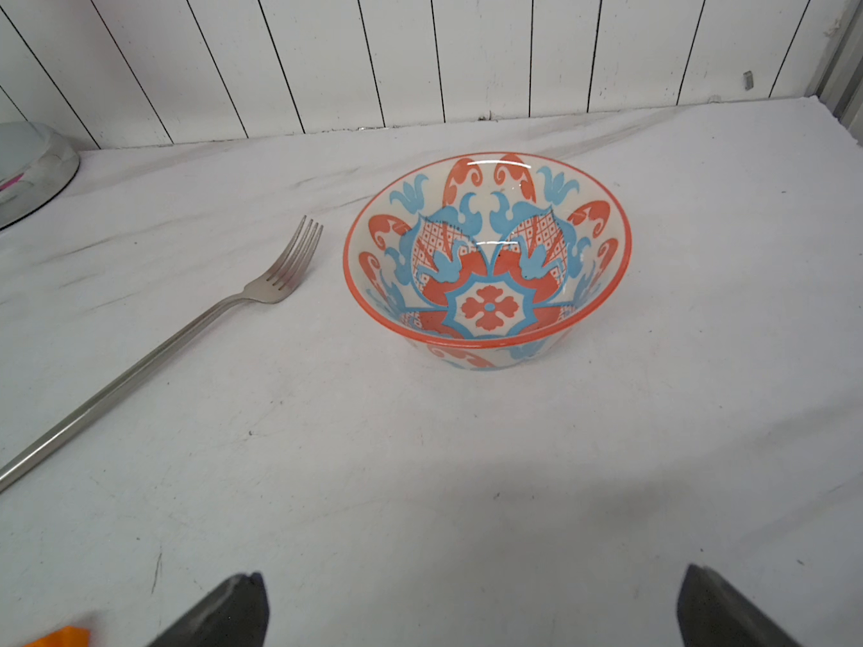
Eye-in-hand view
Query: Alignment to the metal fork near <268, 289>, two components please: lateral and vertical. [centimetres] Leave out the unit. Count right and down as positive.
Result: [-12.2, -0.3]
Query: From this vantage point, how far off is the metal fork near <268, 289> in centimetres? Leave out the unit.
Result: 25.9
